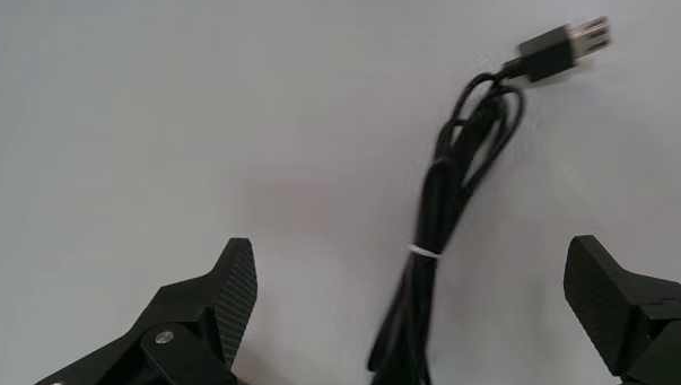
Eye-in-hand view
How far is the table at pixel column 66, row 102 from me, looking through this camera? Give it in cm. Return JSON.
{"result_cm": 23.3}
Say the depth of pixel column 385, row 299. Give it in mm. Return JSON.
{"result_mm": 190}
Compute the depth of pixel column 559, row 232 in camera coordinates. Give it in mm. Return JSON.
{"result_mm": 179}
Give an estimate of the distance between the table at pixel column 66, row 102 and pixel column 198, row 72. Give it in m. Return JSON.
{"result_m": 0.065}
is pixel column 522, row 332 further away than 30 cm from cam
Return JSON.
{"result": false}
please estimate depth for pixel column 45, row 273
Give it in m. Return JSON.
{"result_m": 0.227}
